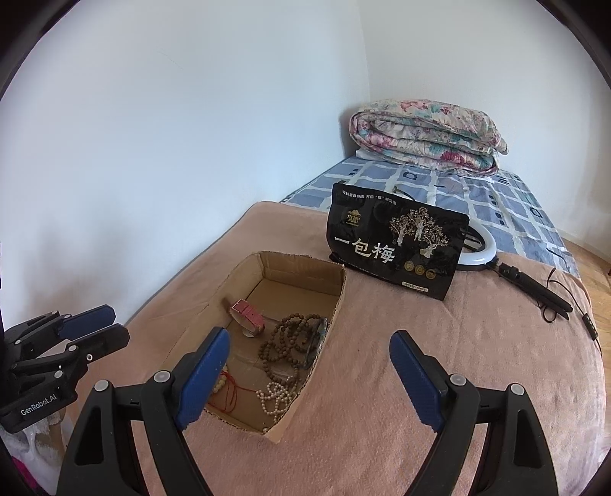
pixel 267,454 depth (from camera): 0.204 m.
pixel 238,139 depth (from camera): 0.524 m.
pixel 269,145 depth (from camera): 0.631 m.
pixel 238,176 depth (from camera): 0.569 m.
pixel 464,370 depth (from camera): 0.247 m.
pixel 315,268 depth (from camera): 0.375 m.
